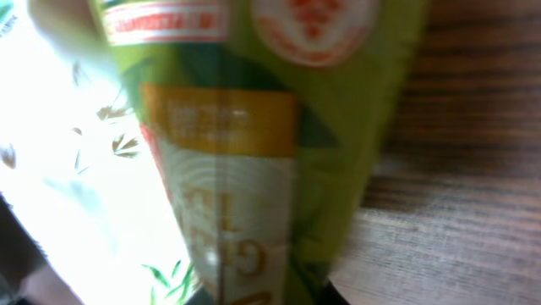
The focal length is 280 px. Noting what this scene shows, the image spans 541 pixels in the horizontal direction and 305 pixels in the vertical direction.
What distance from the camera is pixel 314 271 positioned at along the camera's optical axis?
0.07 meters

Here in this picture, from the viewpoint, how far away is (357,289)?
0.11 meters

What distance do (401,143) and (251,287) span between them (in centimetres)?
5.9

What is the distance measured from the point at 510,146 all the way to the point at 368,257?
0.06 meters

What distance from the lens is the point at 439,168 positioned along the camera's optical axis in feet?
0.26

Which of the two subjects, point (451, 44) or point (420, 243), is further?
point (420, 243)

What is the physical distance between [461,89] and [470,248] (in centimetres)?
5.1

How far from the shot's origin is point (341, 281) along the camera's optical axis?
11.7 centimetres

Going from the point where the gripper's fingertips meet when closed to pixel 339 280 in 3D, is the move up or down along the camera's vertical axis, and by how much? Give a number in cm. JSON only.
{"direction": "down", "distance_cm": 2.0}

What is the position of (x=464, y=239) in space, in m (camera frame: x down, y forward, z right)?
(0.027, 0.085, 0.061)

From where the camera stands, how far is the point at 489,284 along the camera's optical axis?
8.7cm

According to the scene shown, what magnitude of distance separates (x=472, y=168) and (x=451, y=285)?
0.147 feet

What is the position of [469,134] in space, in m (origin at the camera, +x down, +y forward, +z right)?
(-0.005, 0.073, 0.054)

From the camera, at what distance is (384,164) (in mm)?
88

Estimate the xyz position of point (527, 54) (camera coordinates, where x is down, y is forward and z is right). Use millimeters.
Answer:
(-22, 62, 59)

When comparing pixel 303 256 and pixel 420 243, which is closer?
pixel 303 256

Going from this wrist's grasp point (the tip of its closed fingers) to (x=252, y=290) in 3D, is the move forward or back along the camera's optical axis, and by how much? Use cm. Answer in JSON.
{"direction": "back", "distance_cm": 3.1}

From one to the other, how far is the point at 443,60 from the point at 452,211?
1.78 inches

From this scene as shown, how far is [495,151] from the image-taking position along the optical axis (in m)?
0.07

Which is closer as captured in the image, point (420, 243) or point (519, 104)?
point (519, 104)

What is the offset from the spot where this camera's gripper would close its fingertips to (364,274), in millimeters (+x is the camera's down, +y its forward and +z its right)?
(14, 14, 39)

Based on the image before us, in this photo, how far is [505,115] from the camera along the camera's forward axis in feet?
0.22

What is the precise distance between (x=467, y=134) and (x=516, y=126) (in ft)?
0.03

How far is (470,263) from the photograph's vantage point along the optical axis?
0.09 meters

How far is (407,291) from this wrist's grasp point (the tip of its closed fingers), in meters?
0.06
